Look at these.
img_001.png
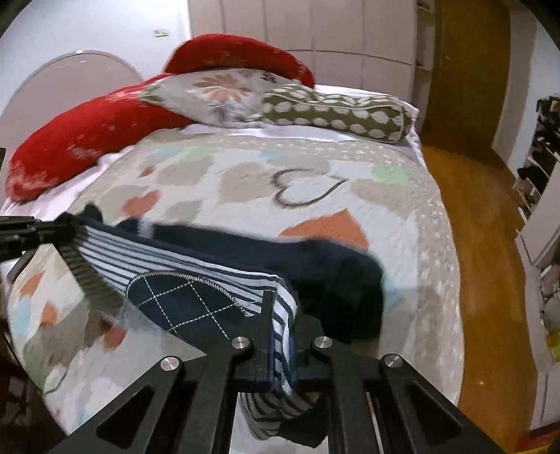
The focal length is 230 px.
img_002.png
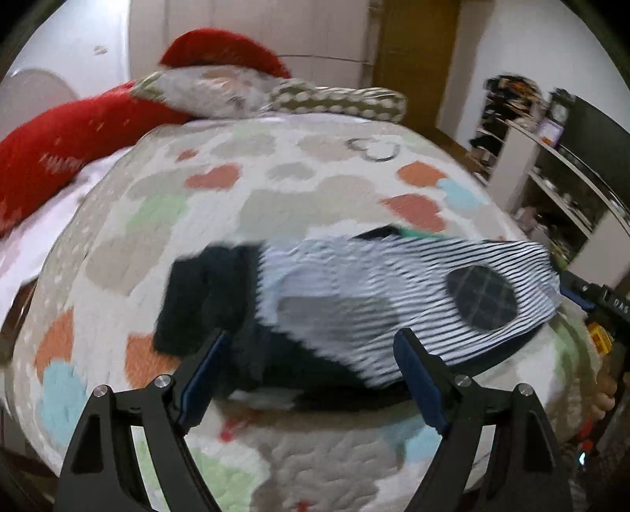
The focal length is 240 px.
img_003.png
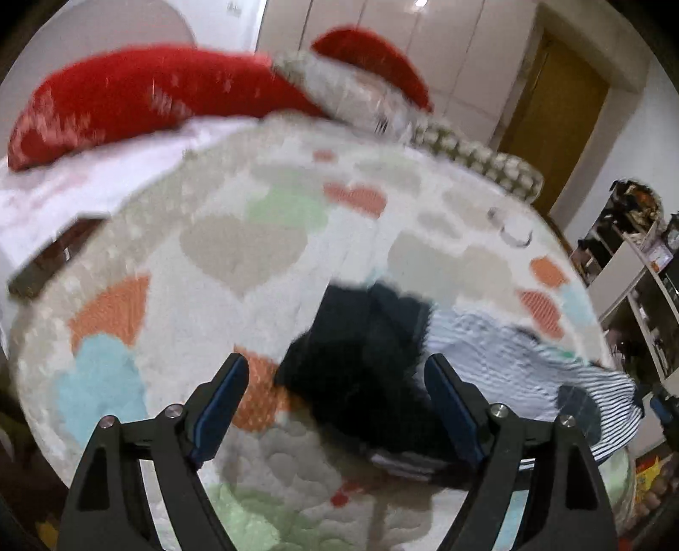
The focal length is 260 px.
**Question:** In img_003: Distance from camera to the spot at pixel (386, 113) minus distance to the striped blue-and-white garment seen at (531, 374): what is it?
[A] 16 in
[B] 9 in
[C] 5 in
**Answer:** A

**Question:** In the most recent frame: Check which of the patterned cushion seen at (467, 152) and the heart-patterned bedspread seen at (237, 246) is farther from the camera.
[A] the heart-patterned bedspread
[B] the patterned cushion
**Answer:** B

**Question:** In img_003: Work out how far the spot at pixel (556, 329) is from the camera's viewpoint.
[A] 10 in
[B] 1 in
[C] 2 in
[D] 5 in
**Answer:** A

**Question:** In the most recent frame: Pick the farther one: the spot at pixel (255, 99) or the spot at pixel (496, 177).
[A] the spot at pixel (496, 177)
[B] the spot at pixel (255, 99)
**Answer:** A

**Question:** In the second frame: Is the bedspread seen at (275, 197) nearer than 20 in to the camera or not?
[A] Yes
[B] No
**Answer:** A

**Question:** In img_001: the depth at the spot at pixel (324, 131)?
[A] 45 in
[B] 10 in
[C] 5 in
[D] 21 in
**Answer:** D

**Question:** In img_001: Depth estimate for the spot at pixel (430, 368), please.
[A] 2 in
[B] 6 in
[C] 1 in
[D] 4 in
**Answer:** B

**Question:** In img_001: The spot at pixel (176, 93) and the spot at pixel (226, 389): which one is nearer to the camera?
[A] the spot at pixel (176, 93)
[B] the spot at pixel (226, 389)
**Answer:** B

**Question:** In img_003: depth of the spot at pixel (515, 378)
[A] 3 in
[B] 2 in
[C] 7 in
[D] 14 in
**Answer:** C

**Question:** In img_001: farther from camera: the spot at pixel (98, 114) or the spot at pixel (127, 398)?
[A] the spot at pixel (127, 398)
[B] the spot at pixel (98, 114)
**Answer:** B

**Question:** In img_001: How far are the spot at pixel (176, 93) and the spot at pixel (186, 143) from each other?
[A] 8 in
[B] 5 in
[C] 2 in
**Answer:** A

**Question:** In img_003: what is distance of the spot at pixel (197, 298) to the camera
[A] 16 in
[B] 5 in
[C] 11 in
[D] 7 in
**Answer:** D

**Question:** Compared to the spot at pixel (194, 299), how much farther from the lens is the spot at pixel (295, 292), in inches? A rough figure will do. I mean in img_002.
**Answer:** 1 in

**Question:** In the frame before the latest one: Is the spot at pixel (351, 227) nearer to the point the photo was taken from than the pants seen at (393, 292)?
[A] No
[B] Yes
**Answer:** A

